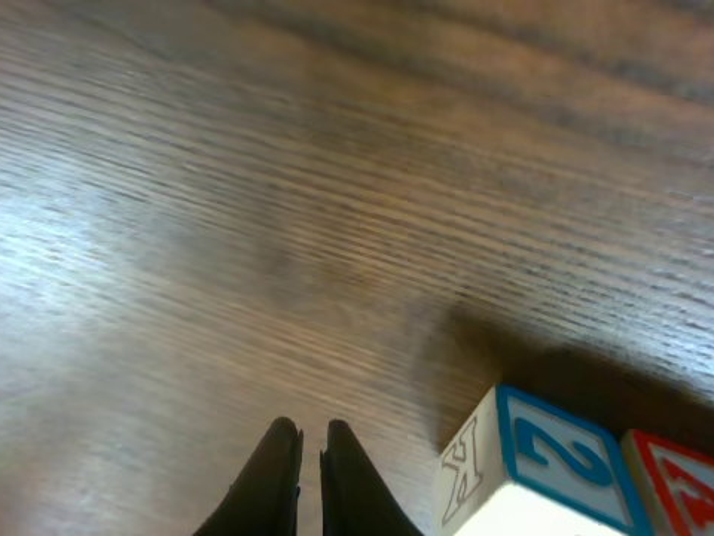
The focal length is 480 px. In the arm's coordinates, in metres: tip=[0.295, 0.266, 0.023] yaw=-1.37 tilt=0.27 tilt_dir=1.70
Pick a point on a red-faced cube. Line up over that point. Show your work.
Red-faced cube: pixel (707, 498)
Spot straight below the gripper: (339, 361)
Gap right in the image: about 0.077 m
Gap up in the image: about -0.009 m
Image right, in the arm's axes = (cos(yaw), sin(yaw)) = (cos(-1.37), sin(-1.37)) = (0.199, -0.980)
Image up, in the arm's axes = (-sin(yaw), cos(yaw)) = (0.980, 0.199)
Move = gap right * image right + gap up * image up = 0.077 * (0.199, -0.980) + (-0.009) * (0.980, 0.199) = (0.007, -0.077) m
Goal = tip + move = (0.295, 0.266) + (0.007, -0.077) = (0.302, 0.189) m
Length of the move = sqrt(0.007^2 + (-0.077)^2) = 0.077 m
Already lined up (within 0.02 m)? 0.077 >= 0.02, so no
